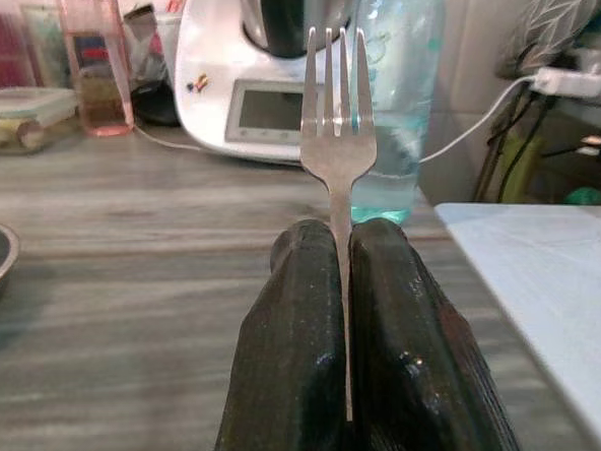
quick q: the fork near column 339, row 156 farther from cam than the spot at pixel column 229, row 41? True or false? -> False.
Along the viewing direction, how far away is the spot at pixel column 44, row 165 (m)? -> 0.505 m.
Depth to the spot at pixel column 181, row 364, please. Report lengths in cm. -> 22.5 cm.
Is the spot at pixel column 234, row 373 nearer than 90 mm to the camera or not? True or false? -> True.
